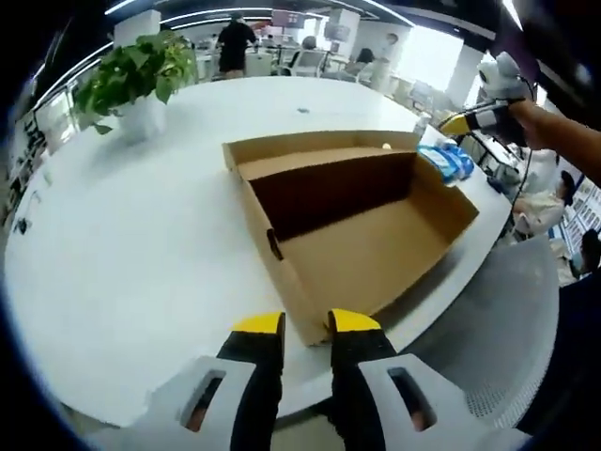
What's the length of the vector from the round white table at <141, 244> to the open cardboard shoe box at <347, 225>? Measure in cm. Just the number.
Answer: 30.2
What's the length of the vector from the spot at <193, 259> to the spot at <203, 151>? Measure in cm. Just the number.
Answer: 24.5
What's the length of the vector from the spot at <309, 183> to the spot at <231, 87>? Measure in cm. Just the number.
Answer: 76.1
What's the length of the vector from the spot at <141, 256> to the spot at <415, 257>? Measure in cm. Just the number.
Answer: 39.0
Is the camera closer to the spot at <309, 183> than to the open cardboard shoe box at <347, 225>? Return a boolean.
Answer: True
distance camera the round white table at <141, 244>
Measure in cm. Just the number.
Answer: 20.5
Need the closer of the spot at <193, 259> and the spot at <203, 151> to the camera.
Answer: spot at <193, 259>
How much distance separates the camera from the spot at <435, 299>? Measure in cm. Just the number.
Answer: 22.5
